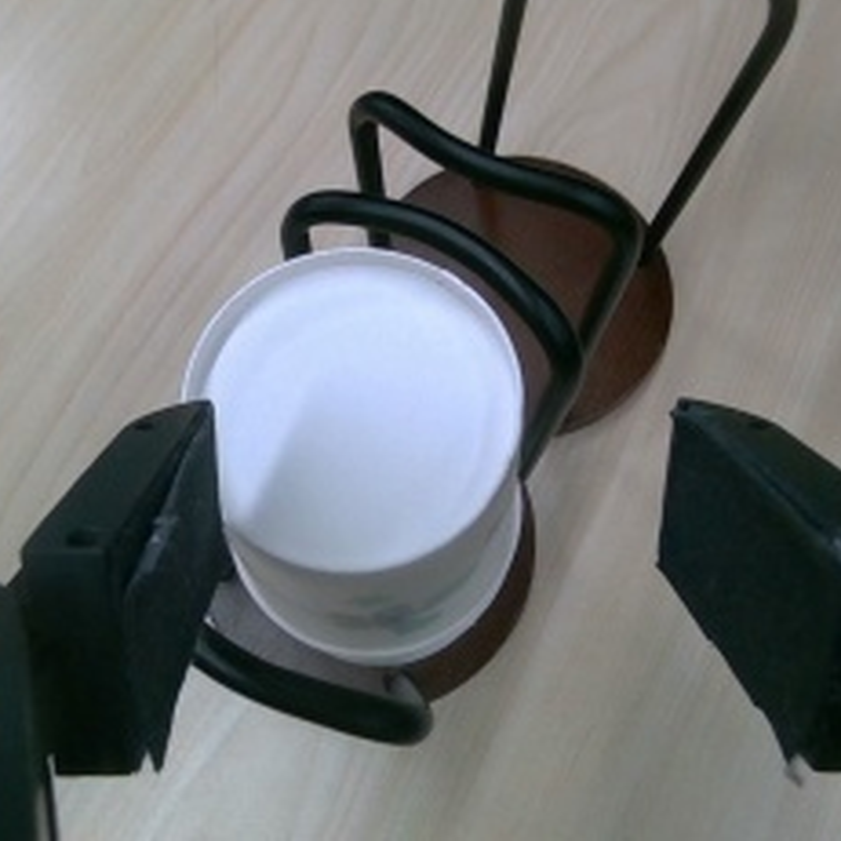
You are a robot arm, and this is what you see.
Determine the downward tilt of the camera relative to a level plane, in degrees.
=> 72°
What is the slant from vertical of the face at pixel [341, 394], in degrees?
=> 89°
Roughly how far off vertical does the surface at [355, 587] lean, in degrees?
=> 14°
